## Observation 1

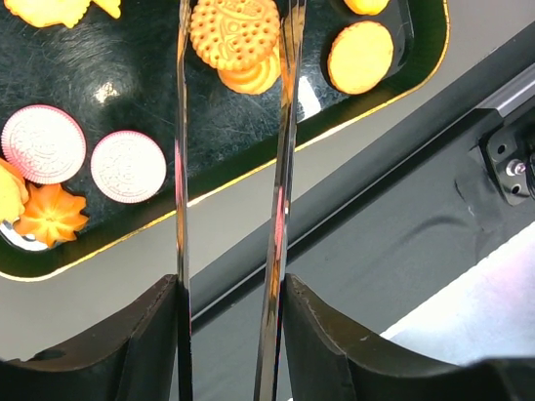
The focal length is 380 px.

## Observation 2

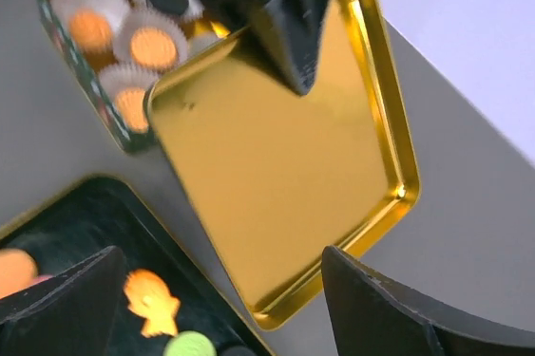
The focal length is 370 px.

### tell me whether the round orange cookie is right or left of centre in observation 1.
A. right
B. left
A

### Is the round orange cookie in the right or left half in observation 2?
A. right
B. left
B

